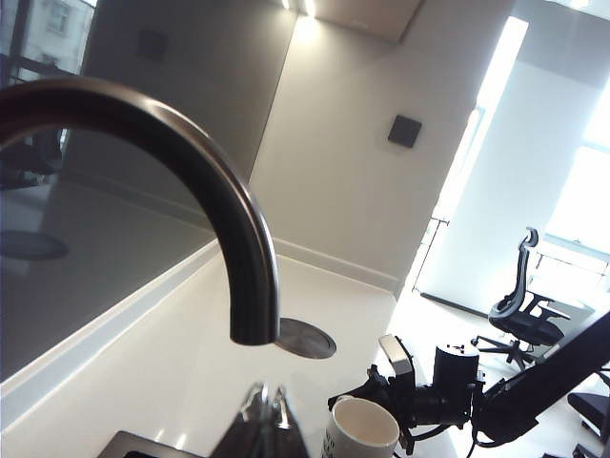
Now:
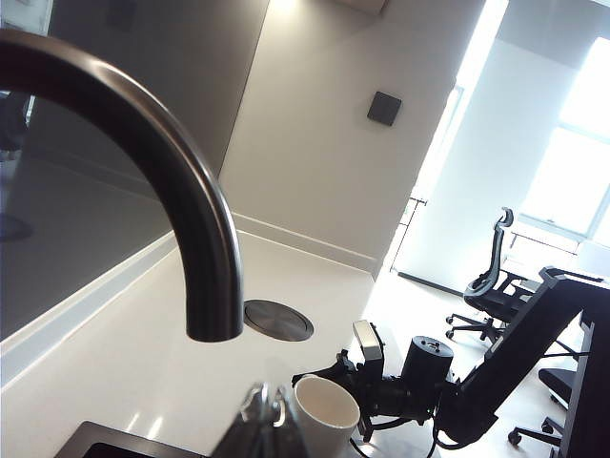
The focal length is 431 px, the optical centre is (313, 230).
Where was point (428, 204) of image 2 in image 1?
[450, 225]
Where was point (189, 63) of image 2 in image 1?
[218, 91]
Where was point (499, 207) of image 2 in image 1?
[524, 227]
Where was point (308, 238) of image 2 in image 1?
[330, 257]
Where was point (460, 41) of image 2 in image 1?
[479, 65]
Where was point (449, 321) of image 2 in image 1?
[474, 343]
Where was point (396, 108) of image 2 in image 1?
[416, 130]
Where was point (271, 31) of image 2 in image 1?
[294, 61]
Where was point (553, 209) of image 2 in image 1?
[579, 229]
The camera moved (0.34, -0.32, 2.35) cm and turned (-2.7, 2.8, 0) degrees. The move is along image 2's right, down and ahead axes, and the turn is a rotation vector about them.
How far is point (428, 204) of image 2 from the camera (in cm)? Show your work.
Match in image 1: (450, 225)
Lens distortion: small
With the camera's turn undone = (450, 225) rotated by (2.7, -2.8, 0) degrees = (427, 205)
Shift in x = 427 - 428 = -1 px, too small to triangulate
Depth ~ 363.9 cm
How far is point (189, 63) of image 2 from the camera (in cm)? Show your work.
Match in image 1: (218, 91)
Lens distortion: small
With the camera's turn undone = (218, 91) rotated by (2.7, -2.8, 0) degrees = (194, 66)
Shift in x = 194 - 189 = 5 px, too small to triangulate
Depth ~ 82.3 cm
